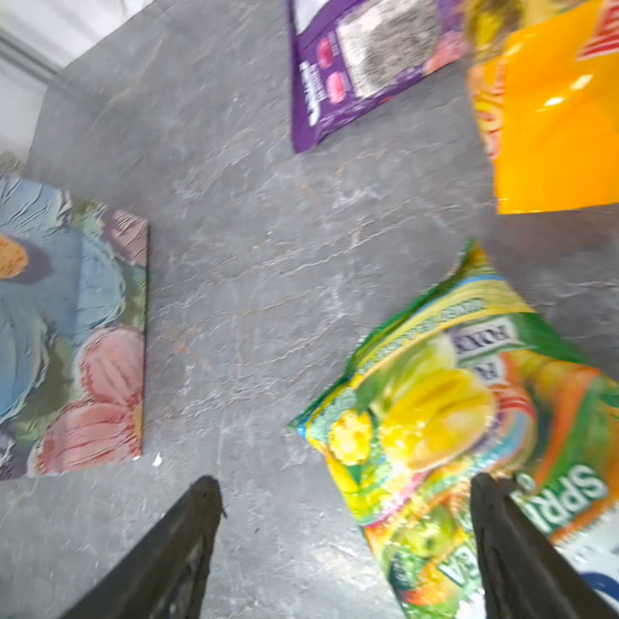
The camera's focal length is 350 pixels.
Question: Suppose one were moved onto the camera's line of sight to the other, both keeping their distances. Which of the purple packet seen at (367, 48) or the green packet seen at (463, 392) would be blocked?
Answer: the purple packet

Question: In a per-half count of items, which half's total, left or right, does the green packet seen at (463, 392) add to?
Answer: right

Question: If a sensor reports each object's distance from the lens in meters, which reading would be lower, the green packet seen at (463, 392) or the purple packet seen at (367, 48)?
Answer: the green packet

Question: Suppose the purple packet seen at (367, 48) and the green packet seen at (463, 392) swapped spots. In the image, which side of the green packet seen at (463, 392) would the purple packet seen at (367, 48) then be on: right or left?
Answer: right

